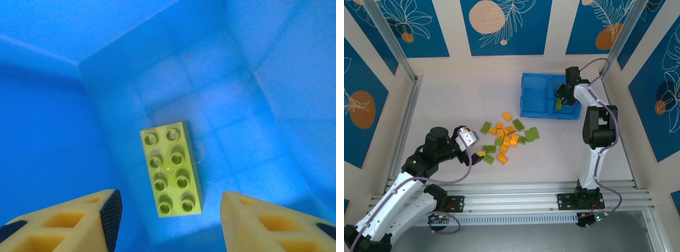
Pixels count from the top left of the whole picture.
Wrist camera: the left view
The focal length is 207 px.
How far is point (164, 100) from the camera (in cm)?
16.3
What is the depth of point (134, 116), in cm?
17.0
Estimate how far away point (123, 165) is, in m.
0.175
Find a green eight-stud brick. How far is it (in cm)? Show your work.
Location: (171, 169)
Edge pixels: (163, 125), (182, 215)
Span in pixels = sqrt((182 - 163)**2 + (215 - 125)**2) = 92 px
Physical span ~ 6.5 cm
Depth = focal length * physical span / span in pixels = 207 * 6.5 / 92 = 14.6 cm
